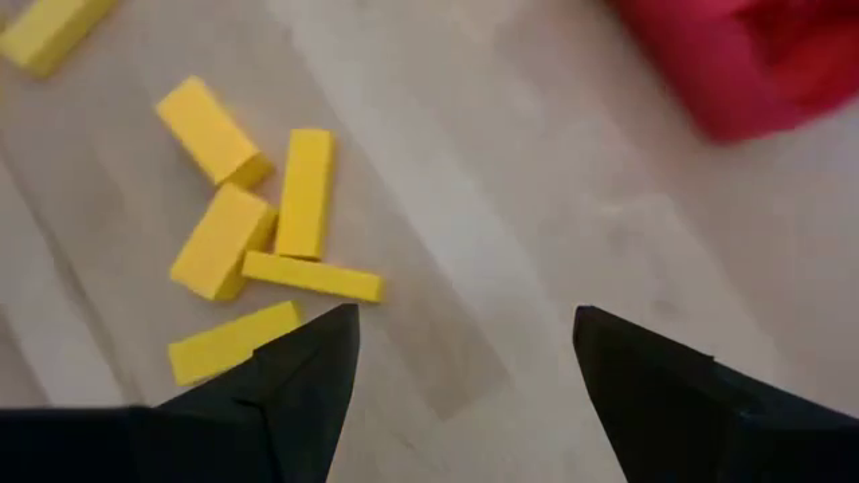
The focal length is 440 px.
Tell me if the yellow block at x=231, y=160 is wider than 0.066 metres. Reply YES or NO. NO
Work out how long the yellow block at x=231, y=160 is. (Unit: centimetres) 6.8 centimetres
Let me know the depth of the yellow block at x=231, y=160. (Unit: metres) 0.241 metres
